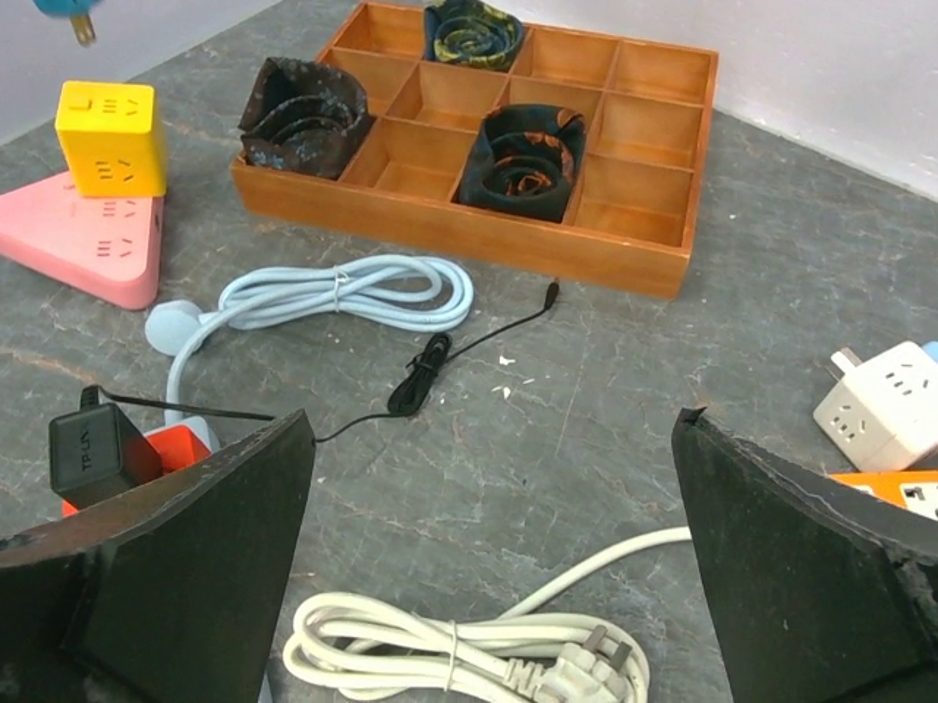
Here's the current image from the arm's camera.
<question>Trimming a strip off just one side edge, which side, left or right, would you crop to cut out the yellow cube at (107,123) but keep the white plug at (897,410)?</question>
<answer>left</answer>
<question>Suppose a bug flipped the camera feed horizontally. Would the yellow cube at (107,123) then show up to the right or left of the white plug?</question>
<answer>right</answer>
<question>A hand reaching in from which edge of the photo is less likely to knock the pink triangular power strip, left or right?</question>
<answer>right</answer>
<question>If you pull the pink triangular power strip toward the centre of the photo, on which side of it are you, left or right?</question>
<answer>right</answer>
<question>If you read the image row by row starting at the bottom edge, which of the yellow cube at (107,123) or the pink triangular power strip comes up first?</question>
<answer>the pink triangular power strip</answer>
